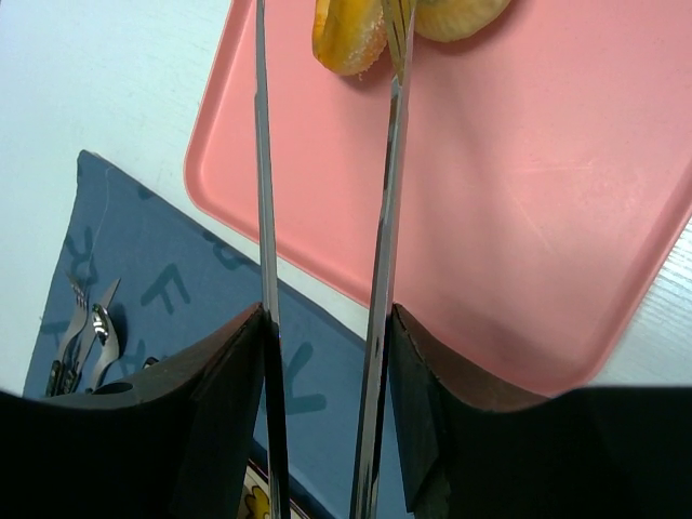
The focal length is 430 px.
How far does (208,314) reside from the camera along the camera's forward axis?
0.33 meters

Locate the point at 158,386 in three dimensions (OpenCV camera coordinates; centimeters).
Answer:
(-3.4, 2.2, 7.5)

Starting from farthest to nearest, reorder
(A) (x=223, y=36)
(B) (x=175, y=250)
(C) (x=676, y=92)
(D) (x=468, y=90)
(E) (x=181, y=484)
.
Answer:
(B) (x=175, y=250) → (A) (x=223, y=36) → (D) (x=468, y=90) → (C) (x=676, y=92) → (E) (x=181, y=484)

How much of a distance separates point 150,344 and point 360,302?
0.21m

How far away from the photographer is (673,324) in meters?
0.19

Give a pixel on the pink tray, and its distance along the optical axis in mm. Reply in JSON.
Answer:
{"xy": [519, 216], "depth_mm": 217}

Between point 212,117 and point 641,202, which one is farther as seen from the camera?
point 212,117

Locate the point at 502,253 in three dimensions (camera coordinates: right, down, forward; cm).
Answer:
(8.2, -0.7, 22.2)

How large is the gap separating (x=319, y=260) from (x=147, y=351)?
198 millimetres

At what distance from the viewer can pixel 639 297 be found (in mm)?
187

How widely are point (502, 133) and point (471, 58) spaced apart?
0.150 feet

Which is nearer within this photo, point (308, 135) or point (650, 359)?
point (650, 359)

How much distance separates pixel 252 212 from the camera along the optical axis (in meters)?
0.30

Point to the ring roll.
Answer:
[456, 15]

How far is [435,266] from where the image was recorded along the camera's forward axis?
0.24 metres

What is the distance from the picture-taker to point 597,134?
0.20 metres

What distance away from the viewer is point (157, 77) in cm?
36.1

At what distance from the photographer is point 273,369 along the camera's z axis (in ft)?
0.45

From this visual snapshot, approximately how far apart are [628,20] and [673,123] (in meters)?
0.05
